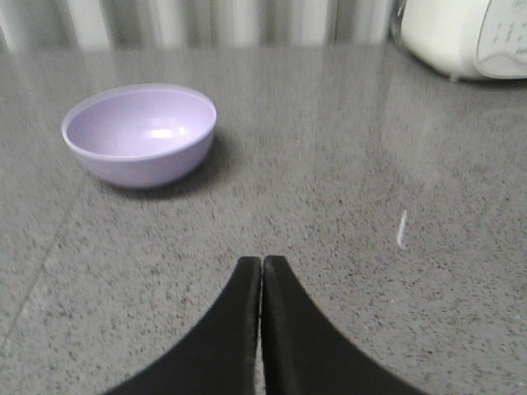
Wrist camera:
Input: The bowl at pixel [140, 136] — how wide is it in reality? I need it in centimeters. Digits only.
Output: 12.2
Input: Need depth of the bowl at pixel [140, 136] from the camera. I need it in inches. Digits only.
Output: 16.2
